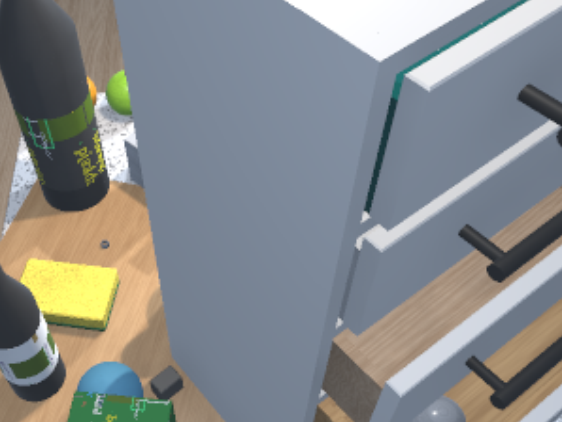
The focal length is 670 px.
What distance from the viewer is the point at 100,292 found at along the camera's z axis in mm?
724

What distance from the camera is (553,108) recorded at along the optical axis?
0.310 m

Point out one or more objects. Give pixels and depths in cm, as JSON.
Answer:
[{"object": "bottle", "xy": [48, 89], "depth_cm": 68.5}]

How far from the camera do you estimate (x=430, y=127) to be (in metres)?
0.278

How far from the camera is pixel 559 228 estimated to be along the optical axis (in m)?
0.392

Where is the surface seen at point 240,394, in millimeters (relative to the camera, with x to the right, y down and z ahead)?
(-35, 159, 574)

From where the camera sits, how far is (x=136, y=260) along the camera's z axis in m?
0.787

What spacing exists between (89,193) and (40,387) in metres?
0.266

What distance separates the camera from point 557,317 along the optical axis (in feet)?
2.093

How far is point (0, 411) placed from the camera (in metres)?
0.653

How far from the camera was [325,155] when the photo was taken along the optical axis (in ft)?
0.972

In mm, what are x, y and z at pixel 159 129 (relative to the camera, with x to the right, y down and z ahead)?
(-77, -51, 423)

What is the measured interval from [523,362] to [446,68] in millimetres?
414
